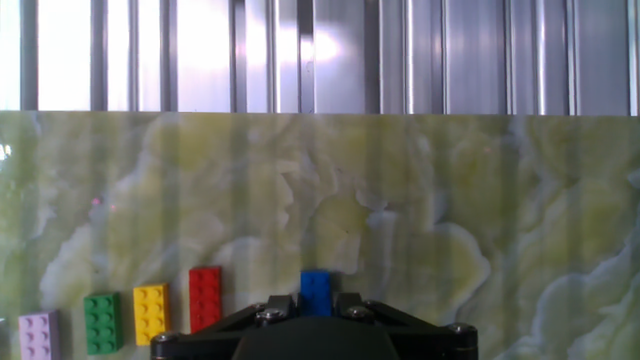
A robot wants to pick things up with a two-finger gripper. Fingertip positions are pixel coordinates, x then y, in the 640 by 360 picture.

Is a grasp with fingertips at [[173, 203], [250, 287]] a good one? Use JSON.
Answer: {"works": false, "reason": "slips"}

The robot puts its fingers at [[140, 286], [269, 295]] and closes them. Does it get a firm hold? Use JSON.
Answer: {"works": false, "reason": "blocked"}

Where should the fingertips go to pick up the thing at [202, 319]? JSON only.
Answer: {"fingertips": [[192, 255], [219, 326]]}

